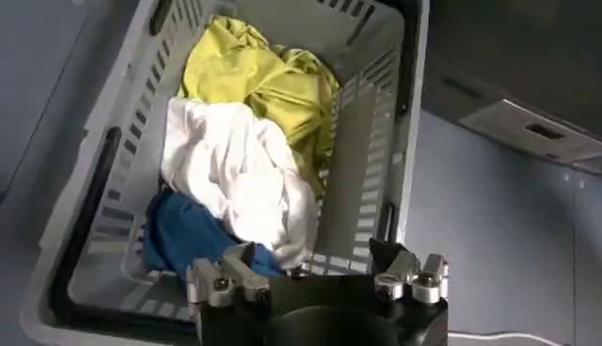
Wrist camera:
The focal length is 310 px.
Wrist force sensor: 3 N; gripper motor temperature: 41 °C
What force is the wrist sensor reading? The wrist force sensor reads 3 N.
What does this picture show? A gripper is held over a grey plastic basket containing yellow-green, white and blue cloth items.
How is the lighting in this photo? Dim, with a bright white cloth
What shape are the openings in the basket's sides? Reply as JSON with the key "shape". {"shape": "narrow slots"}
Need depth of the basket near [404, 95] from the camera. approx. 41.4 centimeters
